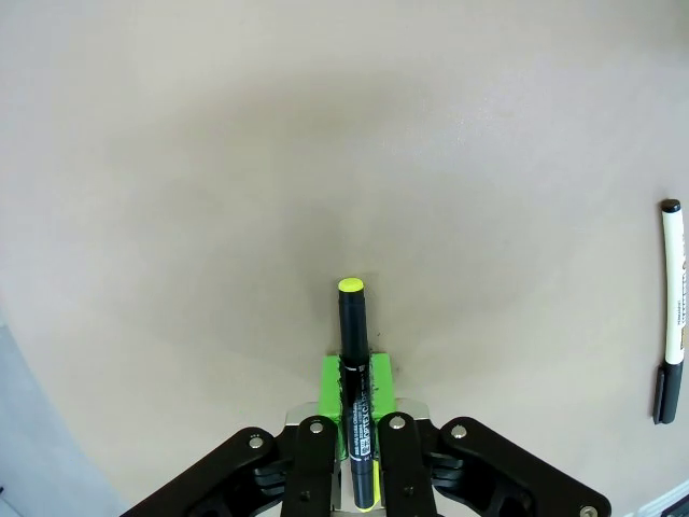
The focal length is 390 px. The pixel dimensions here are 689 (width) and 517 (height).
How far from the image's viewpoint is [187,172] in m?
0.132

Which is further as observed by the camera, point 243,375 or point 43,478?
point 43,478

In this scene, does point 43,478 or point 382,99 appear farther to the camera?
point 43,478

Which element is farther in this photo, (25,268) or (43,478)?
(43,478)

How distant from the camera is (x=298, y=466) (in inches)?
3.55

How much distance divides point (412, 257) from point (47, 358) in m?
0.199

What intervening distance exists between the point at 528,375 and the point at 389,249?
9.0 cm

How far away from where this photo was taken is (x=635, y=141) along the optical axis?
12.2 centimetres

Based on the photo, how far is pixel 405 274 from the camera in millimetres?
145

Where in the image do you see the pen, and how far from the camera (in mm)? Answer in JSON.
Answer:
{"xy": [353, 345], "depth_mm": 143}

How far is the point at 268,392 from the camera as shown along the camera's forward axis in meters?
0.167

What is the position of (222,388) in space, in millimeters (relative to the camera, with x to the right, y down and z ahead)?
(-59, 51, 167)

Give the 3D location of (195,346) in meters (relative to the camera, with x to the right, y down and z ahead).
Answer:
(-0.068, 0.030, 0.159)

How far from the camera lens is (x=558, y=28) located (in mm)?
109

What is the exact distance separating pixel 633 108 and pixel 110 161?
8.35 inches

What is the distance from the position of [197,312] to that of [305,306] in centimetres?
4.6

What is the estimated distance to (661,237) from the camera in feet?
0.448

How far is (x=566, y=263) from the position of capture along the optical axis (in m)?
0.142
